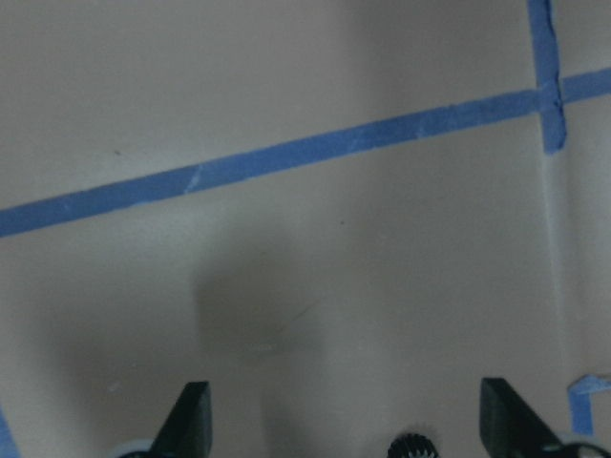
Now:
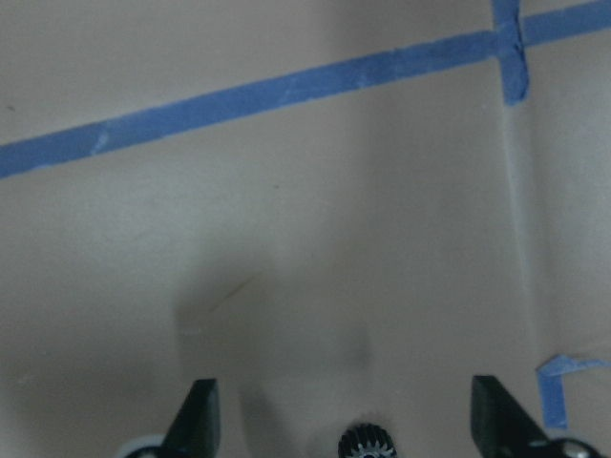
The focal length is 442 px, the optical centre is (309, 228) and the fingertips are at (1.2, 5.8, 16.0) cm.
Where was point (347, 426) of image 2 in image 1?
[396, 435]
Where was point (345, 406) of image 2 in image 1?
[394, 418]
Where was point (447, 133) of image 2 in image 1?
[493, 177]
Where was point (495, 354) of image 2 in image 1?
[531, 373]
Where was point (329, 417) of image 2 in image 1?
[380, 427]
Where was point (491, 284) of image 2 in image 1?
[528, 311]
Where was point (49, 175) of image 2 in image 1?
[146, 210]
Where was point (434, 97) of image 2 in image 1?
[483, 147]
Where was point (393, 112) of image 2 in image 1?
[447, 159]
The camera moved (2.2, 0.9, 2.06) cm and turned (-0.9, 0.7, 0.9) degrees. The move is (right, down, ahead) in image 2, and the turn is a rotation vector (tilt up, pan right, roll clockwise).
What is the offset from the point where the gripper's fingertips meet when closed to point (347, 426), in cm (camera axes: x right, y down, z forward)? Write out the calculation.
Match in image 1: (396, 435)
Lens distortion: small
Without the rotation = (396, 435) rotated by (0.9, -0.7, -0.9) degrees = (393, 425)
Parallax in x = 393 - 347 = 46 px
Pixels from centre = 393 - 309 = 84 px
Depth = (focal length × move right - pixels from centre × move ahead) / parallax = (442 × 2.2 - 84 × 2.06) / 46 = (972.4 - 173.04) / 46 = 799.36 / 46 = 17.4 cm
Right of the camera = (x - centre x) × depth / focal length = (347 - 309) × 17.4 / 442 = 1.5 cm
Down from the camera = (y - centre y) × depth / focal length = (426 - 228) × 17.4 / 442 = 7.8 cm
From the fingertips = (right, down, depth) - fingertips = (1.5, 7.8, 17.4) - (1.2, 5.8, 16.0) = (0.3, 2.0, 1.4) cm
If I closed now, would that point be between the fingertips? no
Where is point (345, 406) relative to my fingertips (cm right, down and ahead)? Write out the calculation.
Match in image 1: (394, 418)
Lens distortion: small
Without the rotation = (394, 418) rotated by (0.9, -0.7, -0.9) degrees = (391, 408)
Parallax in x = 391 - 345 = 46 px
Pixels from centre = 391 - 309 = 82 px
Depth = (focal length × move right - pixels from centre × move ahead) / parallax = (442 × 2.2 - 82 × 2.06) / 46 = (972.4 - 168.92) / 46 = 803.48 / 46 = 17.5 cm
Right of the camera = (x - centre x) × depth / focal length = (345 - 309) × 17.5 / 442 = 1.4 cm
Down from the camera = (y - centre y) × depth / focal length = (406 - 228) × 17.5 / 442 = 7.0 cm
From the fingertips = (right, down, depth) - fingertips = (1.4, 7.0, 17.5) - (1.2, 5.8, 16.0) = (0.2, 1.2, 1.5) cm
If I closed now, would that point be between the fingertips? maybe
